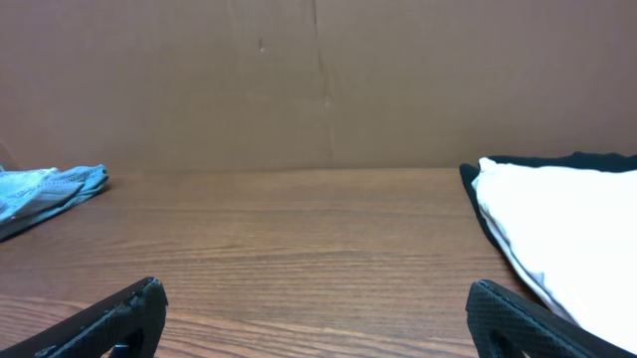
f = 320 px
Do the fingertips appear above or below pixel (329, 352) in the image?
Above
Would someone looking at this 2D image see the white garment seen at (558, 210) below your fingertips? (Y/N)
N
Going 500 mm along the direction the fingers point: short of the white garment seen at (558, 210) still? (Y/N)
N
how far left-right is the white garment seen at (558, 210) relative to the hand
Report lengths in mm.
Right: 291 mm
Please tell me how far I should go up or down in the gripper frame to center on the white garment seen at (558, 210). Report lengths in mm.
Down: 124 mm
